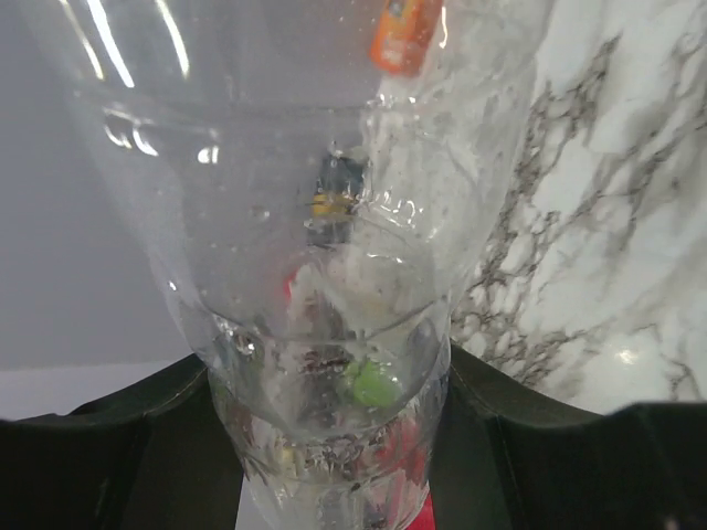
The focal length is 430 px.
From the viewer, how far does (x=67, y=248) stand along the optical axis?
1.798 ft

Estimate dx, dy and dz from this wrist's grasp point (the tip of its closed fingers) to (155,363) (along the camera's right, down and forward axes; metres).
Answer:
(-0.319, 0.133, 0.547)

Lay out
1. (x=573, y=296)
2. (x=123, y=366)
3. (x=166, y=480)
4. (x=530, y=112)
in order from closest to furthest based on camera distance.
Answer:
(x=166, y=480), (x=573, y=296), (x=530, y=112), (x=123, y=366)

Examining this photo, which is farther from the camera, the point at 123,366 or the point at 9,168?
the point at 123,366

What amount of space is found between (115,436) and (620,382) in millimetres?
296

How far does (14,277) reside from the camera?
53.8cm

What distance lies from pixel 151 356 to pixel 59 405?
139mm

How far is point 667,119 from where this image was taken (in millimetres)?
254

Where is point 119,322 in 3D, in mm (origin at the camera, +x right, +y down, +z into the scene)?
(-349, 78, 634)

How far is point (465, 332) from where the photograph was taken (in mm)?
406

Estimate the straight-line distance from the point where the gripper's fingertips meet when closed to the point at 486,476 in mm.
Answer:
88

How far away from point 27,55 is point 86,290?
0.962ft

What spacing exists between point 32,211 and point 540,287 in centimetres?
56.2

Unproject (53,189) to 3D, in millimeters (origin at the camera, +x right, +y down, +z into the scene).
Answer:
(-358, -95, 505)

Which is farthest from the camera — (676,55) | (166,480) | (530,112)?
(530,112)

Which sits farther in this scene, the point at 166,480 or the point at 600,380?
the point at 600,380

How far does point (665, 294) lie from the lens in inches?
9.84

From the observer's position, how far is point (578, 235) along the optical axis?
0.304 metres

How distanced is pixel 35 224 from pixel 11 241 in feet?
0.111

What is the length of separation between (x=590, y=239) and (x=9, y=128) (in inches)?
22.42

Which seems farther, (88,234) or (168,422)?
(88,234)

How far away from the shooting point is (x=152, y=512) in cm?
7.1

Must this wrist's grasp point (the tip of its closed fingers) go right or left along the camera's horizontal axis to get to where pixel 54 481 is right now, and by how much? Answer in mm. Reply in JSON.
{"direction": "left", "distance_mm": 30}

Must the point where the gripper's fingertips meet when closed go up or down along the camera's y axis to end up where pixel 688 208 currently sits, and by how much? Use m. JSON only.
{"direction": "up", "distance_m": 0.054}

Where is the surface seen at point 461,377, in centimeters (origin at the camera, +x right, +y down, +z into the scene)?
(2.2, 2.3, 9.2)

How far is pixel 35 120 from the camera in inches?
18.19

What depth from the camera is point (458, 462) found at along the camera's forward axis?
0.280ft
